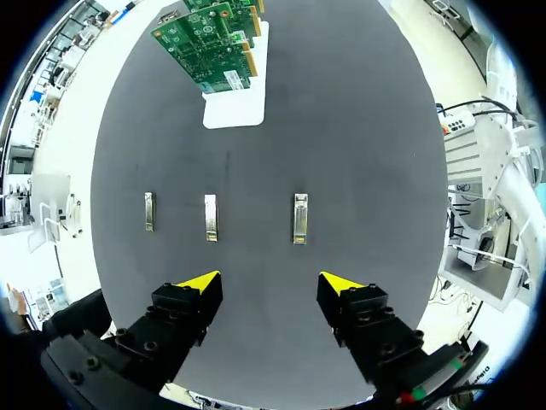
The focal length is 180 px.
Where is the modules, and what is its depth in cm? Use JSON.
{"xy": [211, 216], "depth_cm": 21.0}
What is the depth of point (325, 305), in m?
0.10
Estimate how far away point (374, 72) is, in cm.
18.7
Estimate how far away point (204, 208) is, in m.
0.22
